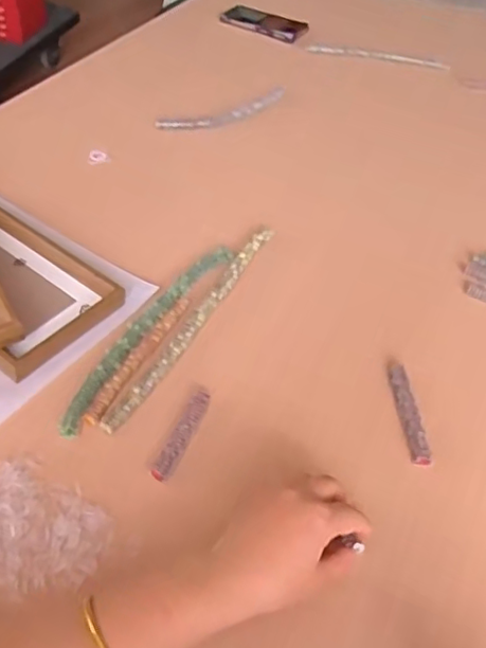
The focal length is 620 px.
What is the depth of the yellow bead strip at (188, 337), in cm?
64.9
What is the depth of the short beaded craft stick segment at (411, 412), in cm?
58.4
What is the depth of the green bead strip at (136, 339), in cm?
63.4
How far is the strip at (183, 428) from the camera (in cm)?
55.2
